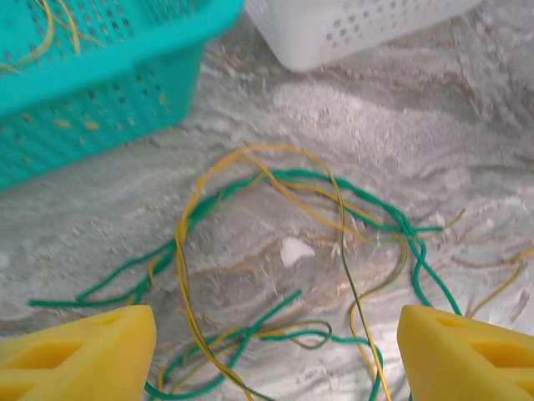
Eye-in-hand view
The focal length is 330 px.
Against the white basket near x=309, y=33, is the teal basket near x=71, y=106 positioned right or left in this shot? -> Left
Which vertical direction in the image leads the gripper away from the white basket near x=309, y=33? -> Down
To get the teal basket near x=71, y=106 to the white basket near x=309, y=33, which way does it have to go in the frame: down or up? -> Up
